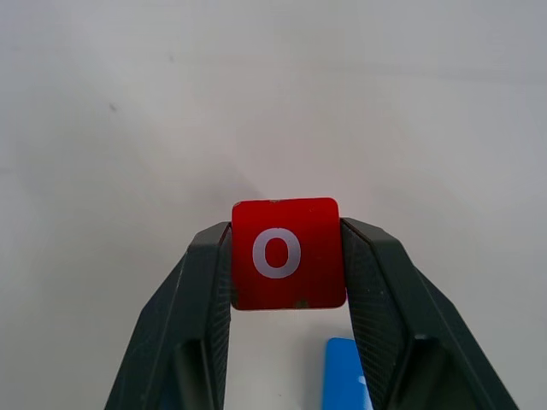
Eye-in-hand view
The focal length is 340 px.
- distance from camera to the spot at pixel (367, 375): 7.5 cm
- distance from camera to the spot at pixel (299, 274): 9.2 cm
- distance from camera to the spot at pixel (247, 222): 9.8 cm
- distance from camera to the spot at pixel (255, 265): 9.4 cm
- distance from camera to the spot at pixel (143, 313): 6.5 cm
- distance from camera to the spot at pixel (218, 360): 6.6 cm
